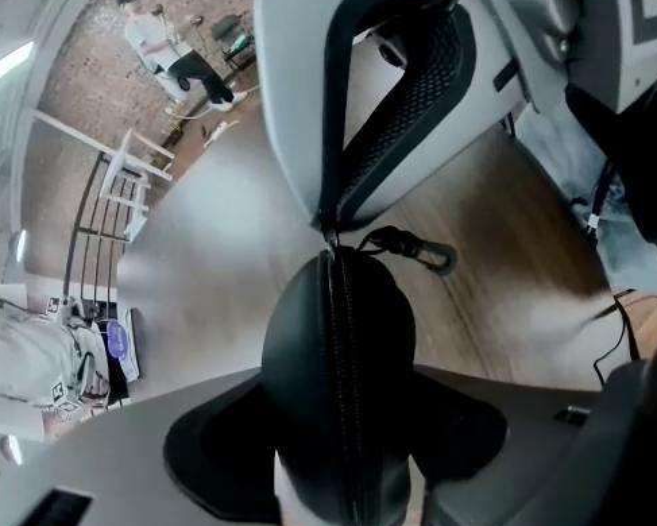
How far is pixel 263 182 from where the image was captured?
34.0cm

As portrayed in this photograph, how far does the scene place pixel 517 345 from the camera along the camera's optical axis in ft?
0.527

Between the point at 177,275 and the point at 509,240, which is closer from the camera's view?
the point at 509,240

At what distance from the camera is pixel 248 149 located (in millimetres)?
380

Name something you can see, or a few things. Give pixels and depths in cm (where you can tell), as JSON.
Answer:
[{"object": "small clip", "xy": [421, 250], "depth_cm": 22.0}, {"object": "black zippered glasses case", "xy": [337, 364]}]

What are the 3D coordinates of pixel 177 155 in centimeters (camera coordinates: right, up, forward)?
(-219.2, 152.5, 234.2)

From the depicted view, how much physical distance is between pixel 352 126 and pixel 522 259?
11.90 inches

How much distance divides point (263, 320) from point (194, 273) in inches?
8.28

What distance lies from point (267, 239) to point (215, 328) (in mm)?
189

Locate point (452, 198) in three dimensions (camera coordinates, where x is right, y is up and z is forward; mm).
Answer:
(148, 76, 213)

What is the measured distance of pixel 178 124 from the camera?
2.470 meters

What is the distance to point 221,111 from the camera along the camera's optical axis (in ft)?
6.801

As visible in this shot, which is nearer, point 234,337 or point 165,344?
point 234,337

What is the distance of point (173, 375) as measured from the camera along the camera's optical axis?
372 mm

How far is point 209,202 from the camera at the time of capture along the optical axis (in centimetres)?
40.1

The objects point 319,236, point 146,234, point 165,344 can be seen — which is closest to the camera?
point 319,236

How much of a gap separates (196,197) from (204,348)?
0.342 meters

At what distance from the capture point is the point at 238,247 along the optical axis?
0.338 m
